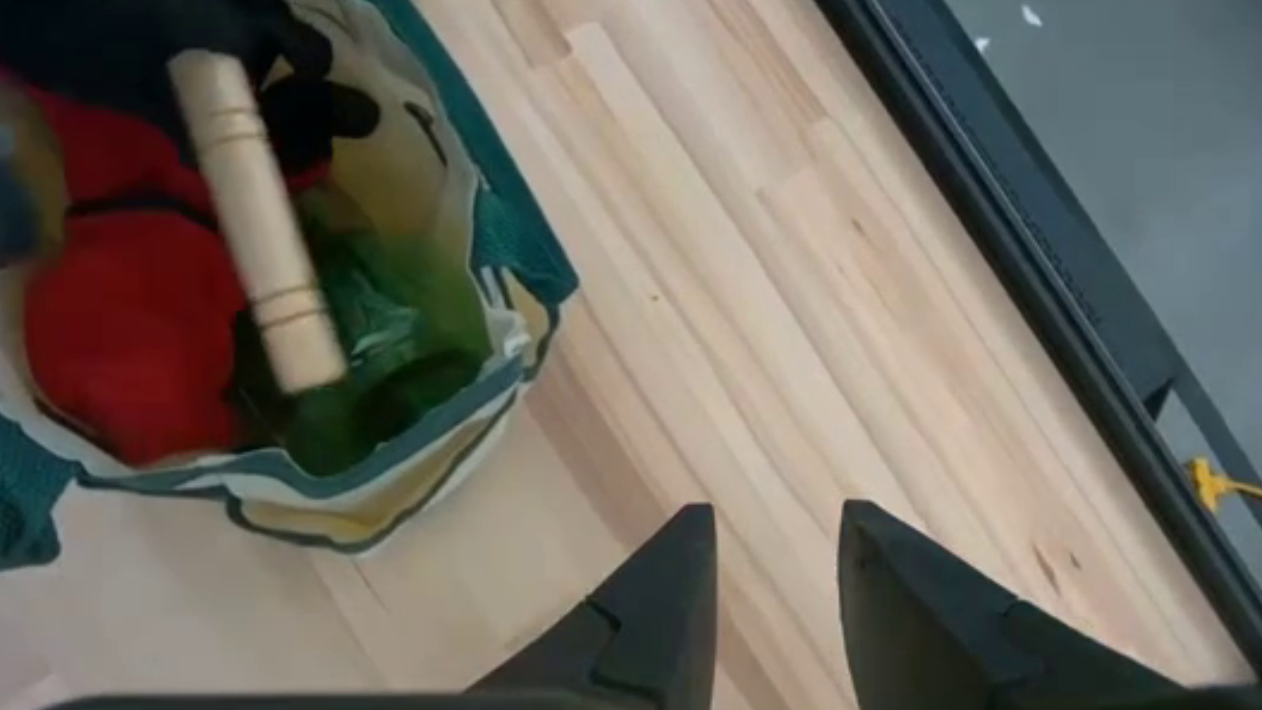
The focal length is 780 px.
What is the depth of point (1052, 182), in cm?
167.6
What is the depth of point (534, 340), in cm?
23.0
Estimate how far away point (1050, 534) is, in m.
0.432
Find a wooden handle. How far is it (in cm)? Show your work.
Position in the image: (213, 89)
Edges: (199, 51), (315, 385)
Apparent size = sqrt((315 - 199)**2 + (385 - 51)**2) = 354 px
Actual size ~ 9.7 cm
Distance = focal length * actual size / apparent size = 780 * 9.7 / 354 = 21.4 cm
